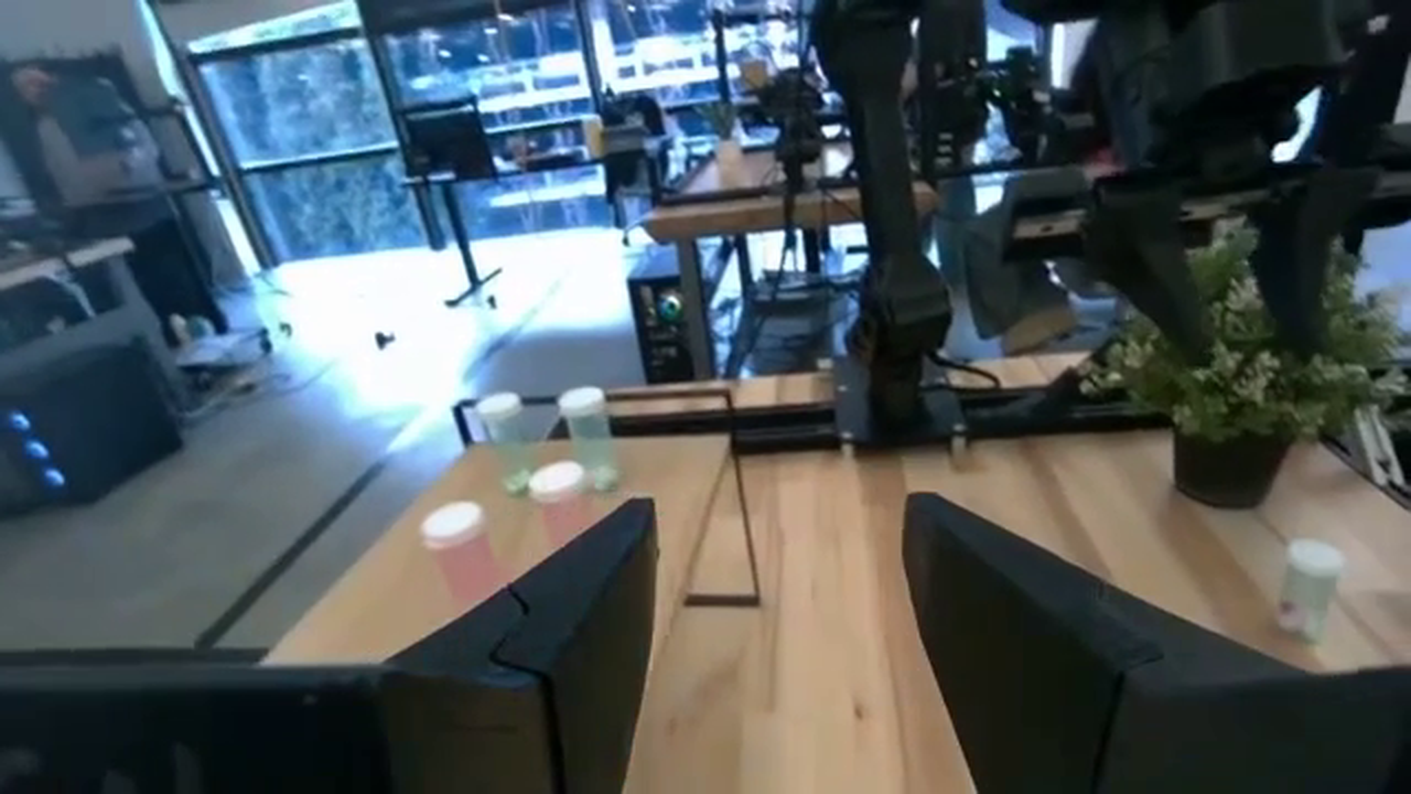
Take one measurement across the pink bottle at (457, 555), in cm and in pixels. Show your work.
Physical size: about 2.4 cm
Edge pixels: (440, 565), (489, 540)
Apparent size = sqrt((489 - 440)^2 + (565 - 540)^2) = 55 px
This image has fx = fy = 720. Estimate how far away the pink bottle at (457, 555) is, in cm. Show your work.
Depth = focal length * physical size / apparent size = 720 * 2.4 / 55 = 31.4 cm
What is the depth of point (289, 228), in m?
4.725
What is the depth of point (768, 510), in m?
0.656
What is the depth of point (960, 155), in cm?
220.1
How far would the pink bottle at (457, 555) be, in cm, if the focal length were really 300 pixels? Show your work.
Depth = focal length * physical size / apparent size = 300 * 2.4 / 55 = 13.1 cm
